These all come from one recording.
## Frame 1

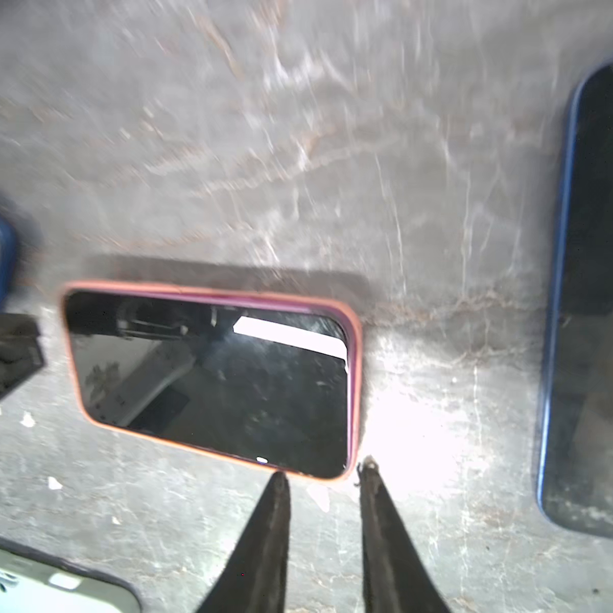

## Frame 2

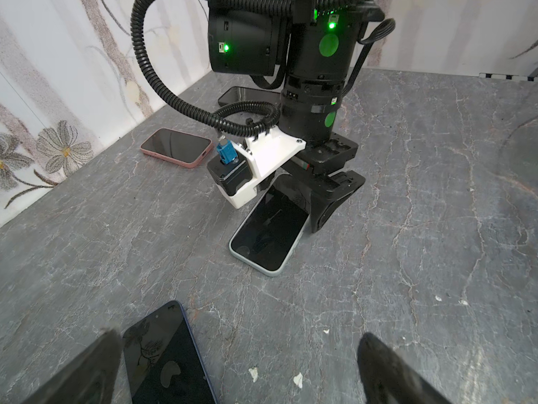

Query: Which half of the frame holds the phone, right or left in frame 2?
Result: left
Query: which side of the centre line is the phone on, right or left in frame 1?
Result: left
